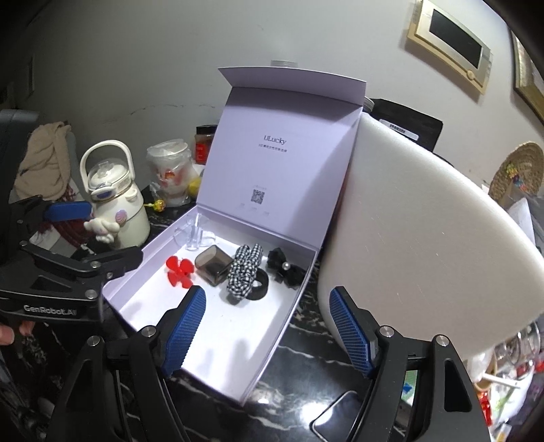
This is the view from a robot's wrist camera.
So which is further, pixel (x=235, y=261) or pixel (x=390, y=195)? Answer: Pixel (x=235, y=261).
How far off is pixel (x=209, y=199) from whoever took this picture? Answer: 34.5 cm.
how far between pixel (x=417, y=288) and pixel (x=209, y=199) Answer: 32.3 cm.
Tell me the distance from the camera to pixel (x=118, y=93). Answer: 49.2 cm.
Please report the distance between the lens and pixel (x=417, y=288). Answer: 14.0 cm.
Pixel (x=198, y=86) is how far from the camera? Answer: 44.6 cm.
Estimate depth: pixel (x=208, y=343). Answer: 23.3 cm.
